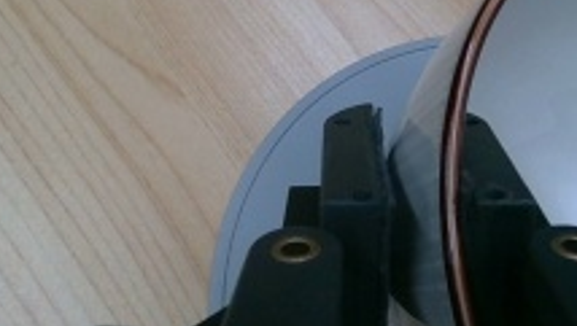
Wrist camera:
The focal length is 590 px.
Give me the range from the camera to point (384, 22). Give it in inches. Close to 7.6 in.
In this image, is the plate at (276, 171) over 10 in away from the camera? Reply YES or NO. NO
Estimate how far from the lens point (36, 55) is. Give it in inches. Roughly 7.5 in from the viewpoint.
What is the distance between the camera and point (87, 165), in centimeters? Approximately 17.6 cm.
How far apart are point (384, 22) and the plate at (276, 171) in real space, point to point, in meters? About 0.065 m.
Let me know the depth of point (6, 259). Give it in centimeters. The camera is 16.6 cm from point (6, 259).
